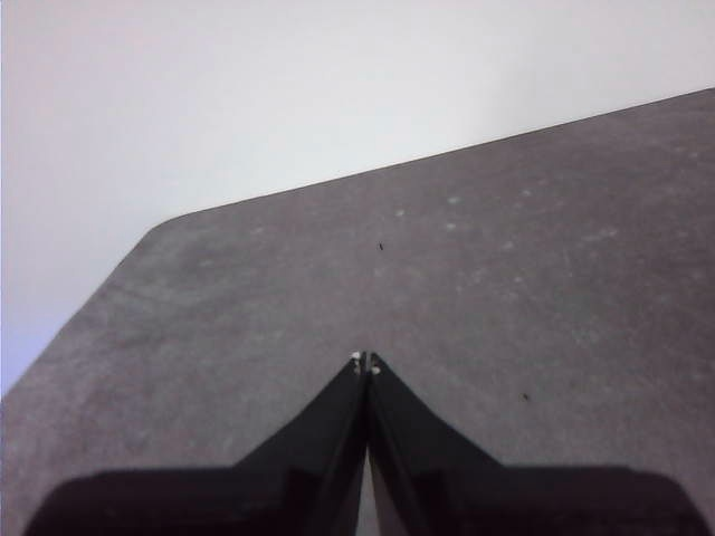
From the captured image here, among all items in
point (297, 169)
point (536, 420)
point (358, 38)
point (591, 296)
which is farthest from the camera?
point (297, 169)

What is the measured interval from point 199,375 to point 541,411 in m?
0.260

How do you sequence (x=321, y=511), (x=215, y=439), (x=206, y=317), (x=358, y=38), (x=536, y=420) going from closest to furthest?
(x=321, y=511) → (x=536, y=420) → (x=215, y=439) → (x=206, y=317) → (x=358, y=38)

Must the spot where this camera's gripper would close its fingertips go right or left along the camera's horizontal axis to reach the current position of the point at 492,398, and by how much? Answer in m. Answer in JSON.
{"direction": "right", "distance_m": 0.077}

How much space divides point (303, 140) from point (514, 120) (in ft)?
1.028

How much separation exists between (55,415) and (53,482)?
84mm

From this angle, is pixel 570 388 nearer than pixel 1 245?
Yes

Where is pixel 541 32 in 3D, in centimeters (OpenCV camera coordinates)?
(24.0, -32.3, 69.8)

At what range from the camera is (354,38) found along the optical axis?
0.687 meters

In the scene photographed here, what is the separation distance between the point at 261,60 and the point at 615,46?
1.608ft

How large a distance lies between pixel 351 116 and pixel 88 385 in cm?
49.0

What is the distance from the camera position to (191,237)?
711 millimetres

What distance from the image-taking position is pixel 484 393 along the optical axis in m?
0.315

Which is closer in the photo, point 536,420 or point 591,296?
point 536,420

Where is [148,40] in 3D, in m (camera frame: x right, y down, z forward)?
(-0.286, -0.300, 0.671)

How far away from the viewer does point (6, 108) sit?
0.697 metres

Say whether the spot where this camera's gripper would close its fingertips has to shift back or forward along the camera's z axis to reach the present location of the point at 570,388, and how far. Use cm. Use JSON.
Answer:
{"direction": "forward", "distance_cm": 17.1}

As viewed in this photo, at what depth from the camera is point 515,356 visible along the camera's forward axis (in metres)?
0.338

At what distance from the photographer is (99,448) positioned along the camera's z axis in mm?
359

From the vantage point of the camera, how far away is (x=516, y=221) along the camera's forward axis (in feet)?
1.683

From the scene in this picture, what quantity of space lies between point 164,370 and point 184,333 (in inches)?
2.08

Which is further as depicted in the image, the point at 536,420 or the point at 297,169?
the point at 297,169

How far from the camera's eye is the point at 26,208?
0.765m

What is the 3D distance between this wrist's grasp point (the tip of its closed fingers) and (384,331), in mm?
268

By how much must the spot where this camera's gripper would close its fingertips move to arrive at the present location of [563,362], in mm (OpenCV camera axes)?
(126, 33, 191)

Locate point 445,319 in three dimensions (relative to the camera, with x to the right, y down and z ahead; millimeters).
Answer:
(62, 40, 393)

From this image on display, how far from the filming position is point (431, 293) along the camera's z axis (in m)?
0.433
